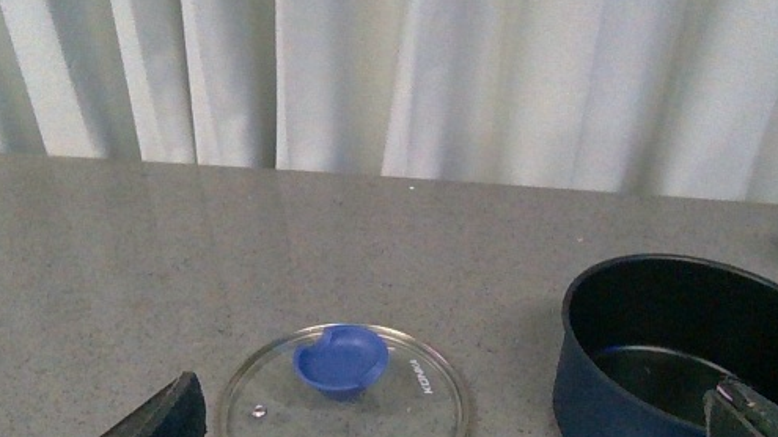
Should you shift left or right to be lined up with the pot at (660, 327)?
right
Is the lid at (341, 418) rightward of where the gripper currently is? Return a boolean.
False
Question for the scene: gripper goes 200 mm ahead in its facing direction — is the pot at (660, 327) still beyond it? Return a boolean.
True
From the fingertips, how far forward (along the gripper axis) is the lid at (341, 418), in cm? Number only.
23.5
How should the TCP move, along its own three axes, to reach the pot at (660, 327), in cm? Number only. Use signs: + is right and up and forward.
(19.3, -20.4, 30.5)
